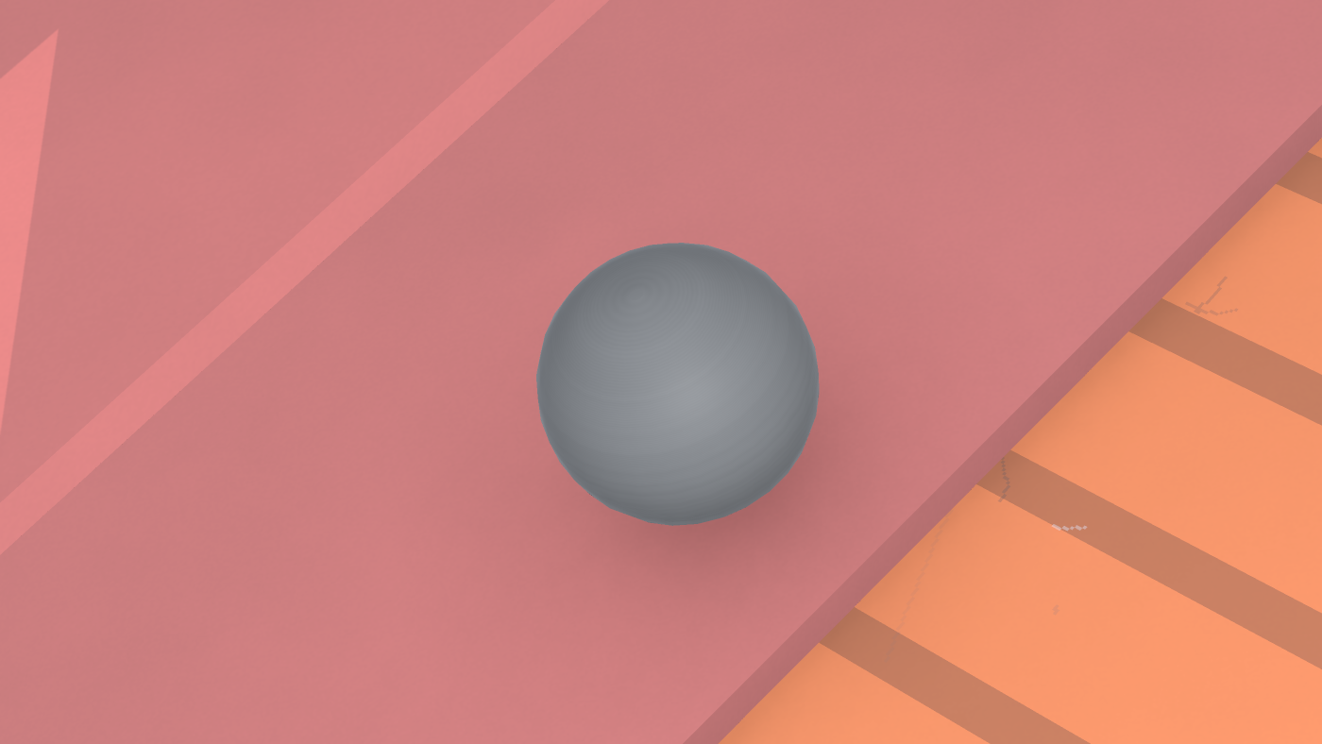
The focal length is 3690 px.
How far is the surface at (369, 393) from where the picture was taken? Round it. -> 62 cm from the camera.
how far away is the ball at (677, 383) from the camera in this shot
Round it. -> Around 55 cm.
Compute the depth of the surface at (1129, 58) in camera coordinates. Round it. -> About 62 cm.
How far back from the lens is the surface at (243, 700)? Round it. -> 59 cm.
